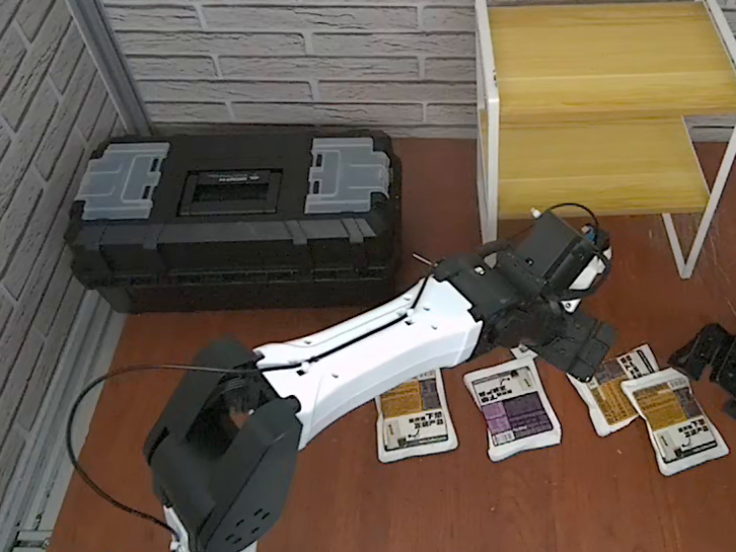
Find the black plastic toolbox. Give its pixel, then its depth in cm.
(159, 220), 90.4 cm
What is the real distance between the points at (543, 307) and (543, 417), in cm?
27.5
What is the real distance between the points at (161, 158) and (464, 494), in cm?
57.9
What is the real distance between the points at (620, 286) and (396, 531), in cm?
46.0
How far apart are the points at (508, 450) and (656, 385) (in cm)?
20.8
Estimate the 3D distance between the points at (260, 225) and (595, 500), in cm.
52.4
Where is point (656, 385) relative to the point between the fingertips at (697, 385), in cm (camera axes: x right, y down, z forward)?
-3.8, 1.1, 4.8
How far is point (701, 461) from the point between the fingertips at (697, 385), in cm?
9.4
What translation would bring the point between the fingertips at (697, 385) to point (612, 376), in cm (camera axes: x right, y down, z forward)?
-9.0, 0.3, 6.6
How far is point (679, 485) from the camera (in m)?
0.877
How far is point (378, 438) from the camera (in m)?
0.908
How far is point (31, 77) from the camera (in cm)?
94.0
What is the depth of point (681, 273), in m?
1.069
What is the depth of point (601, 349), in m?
0.759
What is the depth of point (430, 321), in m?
0.569
